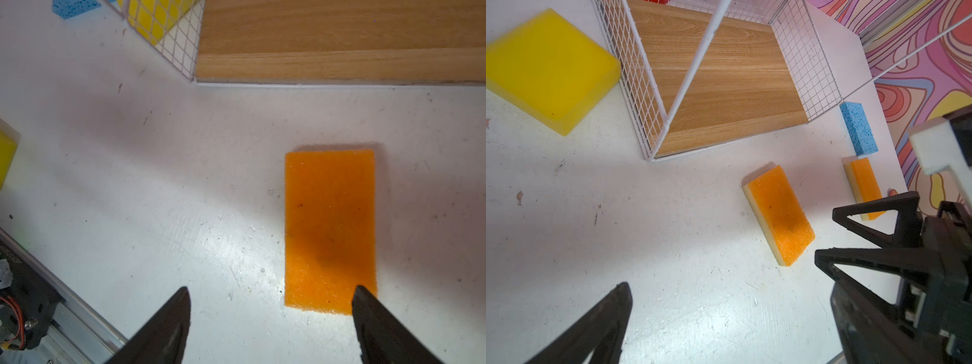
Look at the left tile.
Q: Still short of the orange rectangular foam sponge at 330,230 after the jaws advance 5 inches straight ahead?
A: no
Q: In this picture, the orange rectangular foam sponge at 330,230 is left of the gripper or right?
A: The answer is right.
